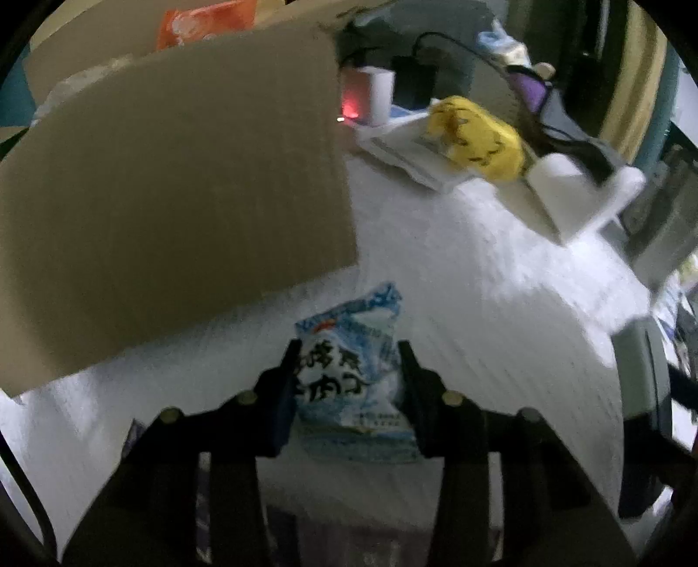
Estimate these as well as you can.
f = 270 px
The Euclidean distance from the cardboard box at (185, 188) to the pale blue snack packet at (350, 378) measures 0.089 m.
The true width of the pale blue snack packet at (350, 378) is 0.038 m.
The range from the camera to the cardboard box at (185, 188) is 0.078 m.
